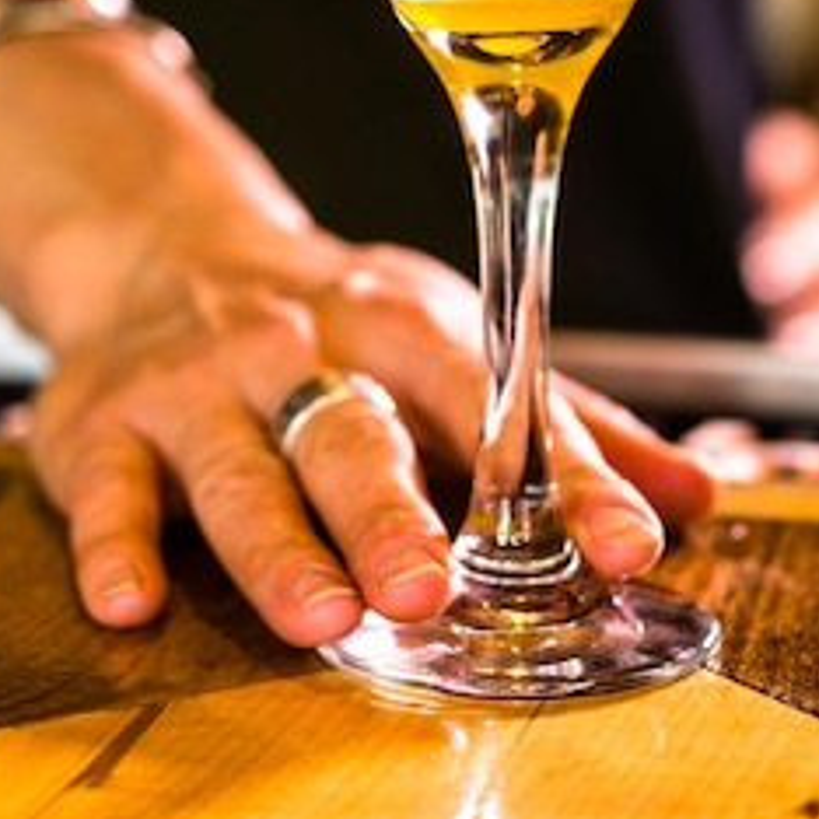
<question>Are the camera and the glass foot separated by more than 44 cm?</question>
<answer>Yes.</answer>
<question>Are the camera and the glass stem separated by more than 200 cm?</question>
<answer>No.</answer>
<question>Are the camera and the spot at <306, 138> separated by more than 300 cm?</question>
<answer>No.</answer>
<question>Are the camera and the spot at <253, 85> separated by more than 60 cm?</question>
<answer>Yes.</answer>
